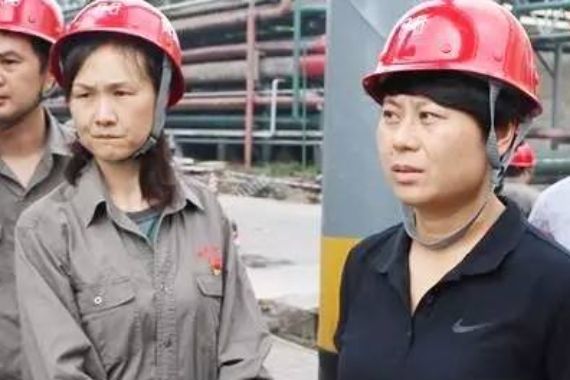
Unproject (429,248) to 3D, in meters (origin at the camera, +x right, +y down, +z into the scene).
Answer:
(0.31, 0.13, 2.22)

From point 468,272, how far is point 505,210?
23cm

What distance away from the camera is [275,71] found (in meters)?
23.0

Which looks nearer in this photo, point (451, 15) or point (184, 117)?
point (451, 15)

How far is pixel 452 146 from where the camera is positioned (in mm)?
2156

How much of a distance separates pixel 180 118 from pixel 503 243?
2597cm

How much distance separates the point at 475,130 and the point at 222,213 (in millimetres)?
773

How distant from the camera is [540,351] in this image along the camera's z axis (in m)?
1.97

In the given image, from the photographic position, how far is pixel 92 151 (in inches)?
100.0

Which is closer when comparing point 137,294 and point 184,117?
point 137,294

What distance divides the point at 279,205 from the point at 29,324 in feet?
59.3

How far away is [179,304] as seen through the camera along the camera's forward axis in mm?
2437

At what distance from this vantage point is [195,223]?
2.59 m

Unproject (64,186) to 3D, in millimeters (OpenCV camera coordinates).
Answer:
(-530, -7, 2549)

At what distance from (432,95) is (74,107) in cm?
89

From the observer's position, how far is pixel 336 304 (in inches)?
118

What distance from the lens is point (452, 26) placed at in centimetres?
222

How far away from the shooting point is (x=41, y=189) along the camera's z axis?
123 inches

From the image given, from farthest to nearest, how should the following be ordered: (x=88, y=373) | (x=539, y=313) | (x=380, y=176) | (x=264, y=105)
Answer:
(x=264, y=105), (x=380, y=176), (x=88, y=373), (x=539, y=313)

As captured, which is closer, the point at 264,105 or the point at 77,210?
the point at 77,210

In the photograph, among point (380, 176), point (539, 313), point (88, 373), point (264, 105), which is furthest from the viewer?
point (264, 105)

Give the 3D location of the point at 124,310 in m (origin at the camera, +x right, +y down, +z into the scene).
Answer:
(-0.36, 0.27, 2.38)

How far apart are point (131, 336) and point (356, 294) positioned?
20.8 inches
